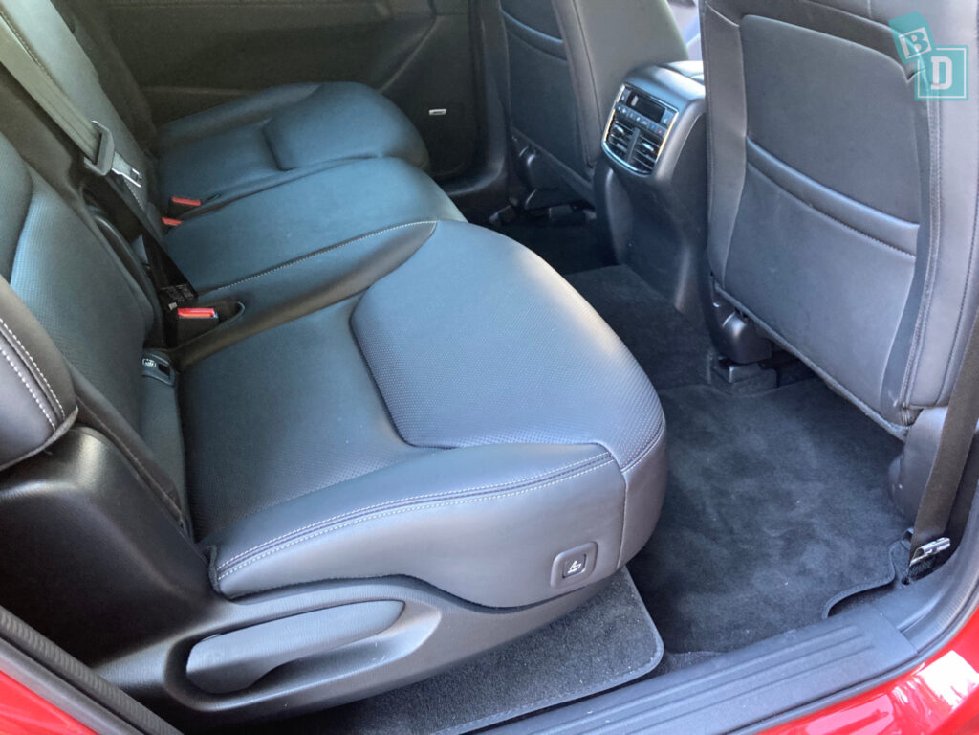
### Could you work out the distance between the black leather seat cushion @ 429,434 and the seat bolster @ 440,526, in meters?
roughly 0.12 m

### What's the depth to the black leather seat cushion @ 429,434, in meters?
roughly 1.25 m

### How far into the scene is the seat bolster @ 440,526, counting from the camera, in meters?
roughly 1.15 m

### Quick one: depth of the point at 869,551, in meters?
roughly 1.51 m

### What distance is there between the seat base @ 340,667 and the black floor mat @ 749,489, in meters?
roughly 0.63 m

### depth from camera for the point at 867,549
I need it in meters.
roughly 1.52 m

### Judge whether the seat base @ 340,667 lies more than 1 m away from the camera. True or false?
true

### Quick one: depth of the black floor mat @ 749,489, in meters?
roughly 1.63 m

